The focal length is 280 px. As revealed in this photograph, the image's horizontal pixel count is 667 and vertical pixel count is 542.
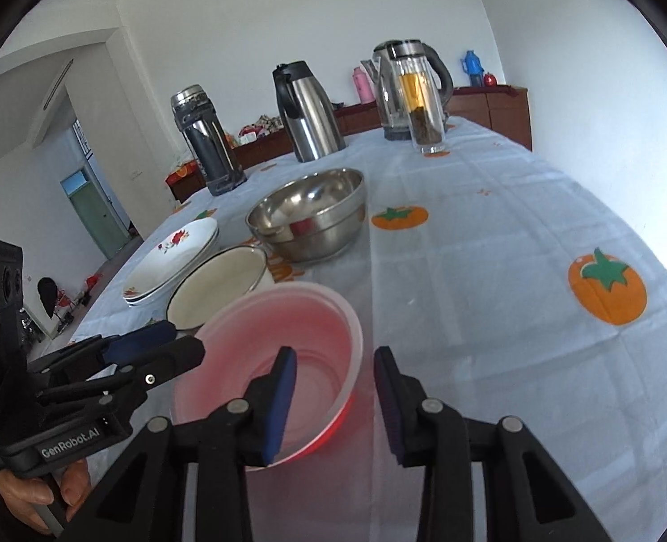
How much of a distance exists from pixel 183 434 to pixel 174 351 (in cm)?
7.2

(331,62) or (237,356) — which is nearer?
(237,356)

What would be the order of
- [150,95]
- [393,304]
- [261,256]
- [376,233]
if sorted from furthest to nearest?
[150,95] > [376,233] > [261,256] > [393,304]

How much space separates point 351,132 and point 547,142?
1.674m

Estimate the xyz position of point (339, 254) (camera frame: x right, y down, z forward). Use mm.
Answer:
(6, -17, 271)

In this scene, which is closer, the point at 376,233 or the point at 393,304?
the point at 393,304

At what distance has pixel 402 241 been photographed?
0.257m

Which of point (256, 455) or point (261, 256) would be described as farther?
point (261, 256)

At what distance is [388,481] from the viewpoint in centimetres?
10.4

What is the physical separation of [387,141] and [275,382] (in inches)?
24.58

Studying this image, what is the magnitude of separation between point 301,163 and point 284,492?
66.5 centimetres

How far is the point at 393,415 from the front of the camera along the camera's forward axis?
0.256ft

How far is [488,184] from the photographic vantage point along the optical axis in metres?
0.297

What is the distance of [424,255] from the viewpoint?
0.230m

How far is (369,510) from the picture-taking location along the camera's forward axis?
9.4 cm

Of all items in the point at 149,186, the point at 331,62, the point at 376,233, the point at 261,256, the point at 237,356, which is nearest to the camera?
the point at 237,356

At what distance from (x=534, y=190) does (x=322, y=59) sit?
100.55 inches

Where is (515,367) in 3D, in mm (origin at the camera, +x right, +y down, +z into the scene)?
(107, 55, 127)

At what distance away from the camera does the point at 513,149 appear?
373 mm

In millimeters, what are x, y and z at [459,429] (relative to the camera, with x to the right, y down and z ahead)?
(35, 43, 60)

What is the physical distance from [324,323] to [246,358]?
0.063 m

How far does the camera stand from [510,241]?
8.15 inches

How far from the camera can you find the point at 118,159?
9.009ft
